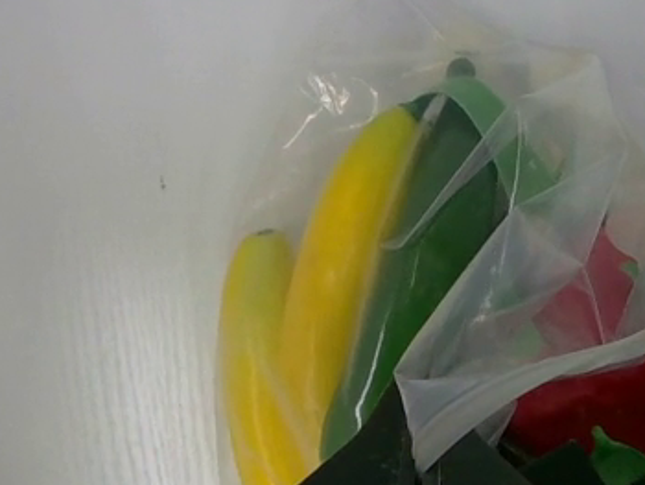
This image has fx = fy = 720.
Looking at the surface at (54, 325) and the surface at (360, 478), the camera sits closer to the surface at (360, 478).
By my estimate, the surface at (441, 30) is 11.1 inches from the camera.
As the crow flies, the surface at (476, 91) to the surface at (54, 325) is 7.6 inches.
The picture puts the surface at (94, 155) at a depth of 12.0 inches.
The camera is separated from the surface at (188, 85) by 11.7 inches.
The surface at (273, 102) appears at a camera distance of 11.5 inches.
